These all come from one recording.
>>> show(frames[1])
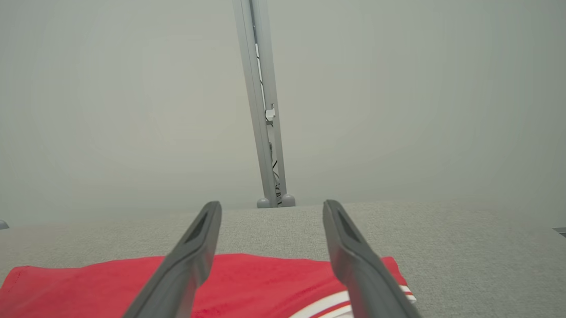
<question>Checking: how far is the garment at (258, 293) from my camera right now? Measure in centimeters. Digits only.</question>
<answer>21.4</answer>
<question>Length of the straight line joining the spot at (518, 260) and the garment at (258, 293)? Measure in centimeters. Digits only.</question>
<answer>28.3</answer>
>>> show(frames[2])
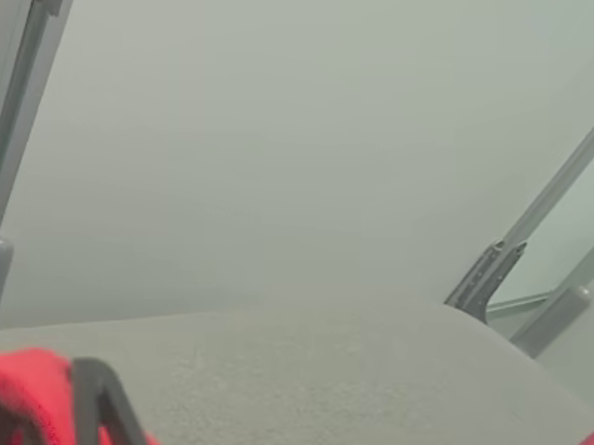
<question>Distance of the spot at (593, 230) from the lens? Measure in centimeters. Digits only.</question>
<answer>126.9</answer>
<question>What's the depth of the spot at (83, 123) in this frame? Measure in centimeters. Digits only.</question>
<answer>66.5</answer>
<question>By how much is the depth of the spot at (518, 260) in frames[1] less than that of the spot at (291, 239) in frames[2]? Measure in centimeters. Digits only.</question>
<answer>72.5</answer>
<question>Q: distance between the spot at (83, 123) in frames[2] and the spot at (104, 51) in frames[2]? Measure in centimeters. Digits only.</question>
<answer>7.1</answer>
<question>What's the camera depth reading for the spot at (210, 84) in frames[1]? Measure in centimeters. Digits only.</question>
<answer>61.1</answer>
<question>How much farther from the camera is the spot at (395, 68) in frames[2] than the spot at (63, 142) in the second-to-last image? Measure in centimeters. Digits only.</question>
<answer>25.2</answer>
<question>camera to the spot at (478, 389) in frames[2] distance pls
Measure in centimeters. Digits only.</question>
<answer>62.3</answer>
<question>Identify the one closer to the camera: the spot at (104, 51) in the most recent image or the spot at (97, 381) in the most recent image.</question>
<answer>spot at (97, 381) in the most recent image</answer>
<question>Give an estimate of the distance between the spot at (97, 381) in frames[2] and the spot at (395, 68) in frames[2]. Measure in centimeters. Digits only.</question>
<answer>84.2</answer>
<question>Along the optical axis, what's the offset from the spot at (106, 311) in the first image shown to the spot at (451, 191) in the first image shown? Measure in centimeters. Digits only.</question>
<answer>46.6</answer>
